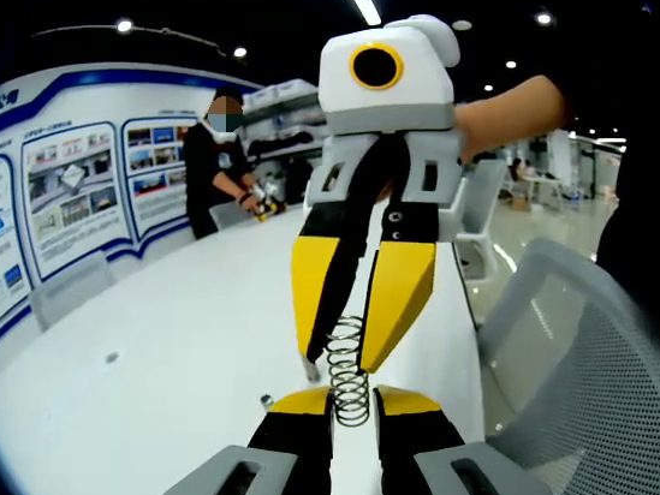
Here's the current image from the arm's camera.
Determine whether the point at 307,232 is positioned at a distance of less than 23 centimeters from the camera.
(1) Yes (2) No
(1)
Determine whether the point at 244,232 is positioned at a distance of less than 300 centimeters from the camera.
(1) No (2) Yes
(2)
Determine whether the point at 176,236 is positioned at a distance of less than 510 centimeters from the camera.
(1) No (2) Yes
(2)
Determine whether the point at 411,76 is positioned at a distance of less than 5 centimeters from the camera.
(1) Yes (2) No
(2)
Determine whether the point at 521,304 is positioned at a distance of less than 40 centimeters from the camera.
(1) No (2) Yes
(2)
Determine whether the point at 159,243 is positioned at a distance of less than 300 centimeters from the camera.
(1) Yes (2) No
(1)
